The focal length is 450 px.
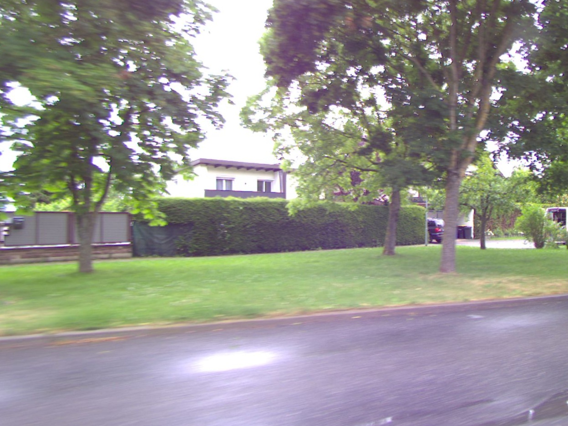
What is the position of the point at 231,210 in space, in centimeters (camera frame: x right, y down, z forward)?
(-241, -11, 2128)

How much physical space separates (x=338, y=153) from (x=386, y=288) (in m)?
14.8

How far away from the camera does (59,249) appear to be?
18.2 m

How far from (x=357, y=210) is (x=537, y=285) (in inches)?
726

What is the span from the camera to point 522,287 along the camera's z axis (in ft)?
24.8

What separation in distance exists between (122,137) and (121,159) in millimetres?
869

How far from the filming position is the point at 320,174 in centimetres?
1960

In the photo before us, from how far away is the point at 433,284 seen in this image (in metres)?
8.12

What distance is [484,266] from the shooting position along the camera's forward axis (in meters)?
11.5

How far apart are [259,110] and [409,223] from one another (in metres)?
16.7

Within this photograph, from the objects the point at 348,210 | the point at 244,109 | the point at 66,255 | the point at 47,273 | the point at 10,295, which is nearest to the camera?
the point at 10,295

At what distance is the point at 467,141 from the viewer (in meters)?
10.0

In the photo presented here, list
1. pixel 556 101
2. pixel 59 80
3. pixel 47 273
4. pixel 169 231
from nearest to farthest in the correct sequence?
pixel 59 80 → pixel 556 101 → pixel 47 273 → pixel 169 231

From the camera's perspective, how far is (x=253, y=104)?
584 inches

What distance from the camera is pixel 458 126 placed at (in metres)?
9.72

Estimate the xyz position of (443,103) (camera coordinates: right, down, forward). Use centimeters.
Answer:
(351, -232, 959)

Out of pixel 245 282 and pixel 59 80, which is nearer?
pixel 59 80

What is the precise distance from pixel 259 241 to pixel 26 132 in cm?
1211

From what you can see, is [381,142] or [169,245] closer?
[381,142]

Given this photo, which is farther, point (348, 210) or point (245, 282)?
point (348, 210)

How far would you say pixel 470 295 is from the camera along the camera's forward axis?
689cm

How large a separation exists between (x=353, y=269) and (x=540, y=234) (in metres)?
15.8

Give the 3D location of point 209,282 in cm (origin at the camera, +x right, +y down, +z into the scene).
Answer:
(-137, 124, 851)
